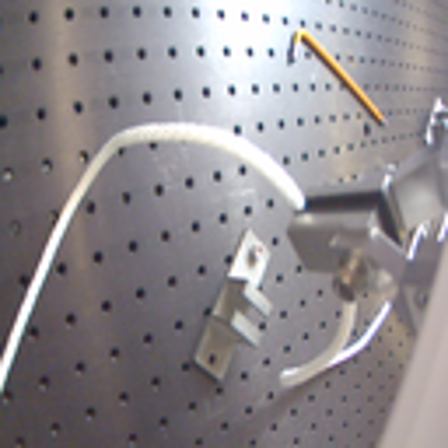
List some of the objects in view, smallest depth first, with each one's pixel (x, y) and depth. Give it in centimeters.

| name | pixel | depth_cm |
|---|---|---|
| silver metal bracket | [229, 323] | 26.1 |
| orange hook | [302, 36] | 33.8 |

